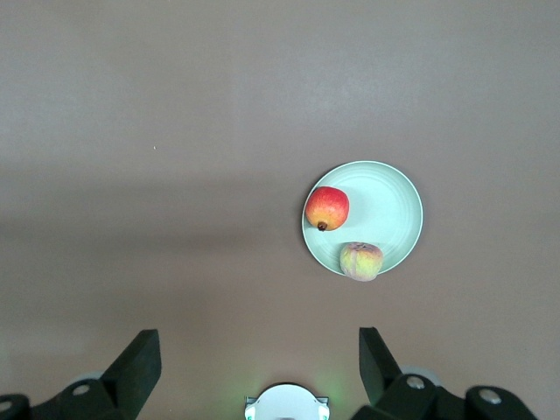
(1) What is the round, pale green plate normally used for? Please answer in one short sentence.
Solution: It is normally used for holding or serving food.
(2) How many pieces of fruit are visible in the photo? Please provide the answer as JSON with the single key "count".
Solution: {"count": 2}
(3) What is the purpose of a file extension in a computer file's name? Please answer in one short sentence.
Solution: A file extension indicates the format or type of the file.
(4) From the viewpoint of this shot, is the spot at column 360, row 260 under 110cm away? Yes or no?
Solution: yes
(5) Distance of the pomegranate at column 327, row 206 from the lens? Reply in plain English.
Solution: Somewhere near 55.4cm.
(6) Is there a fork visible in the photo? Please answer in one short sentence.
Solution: No, there is no fork visible in the photo.
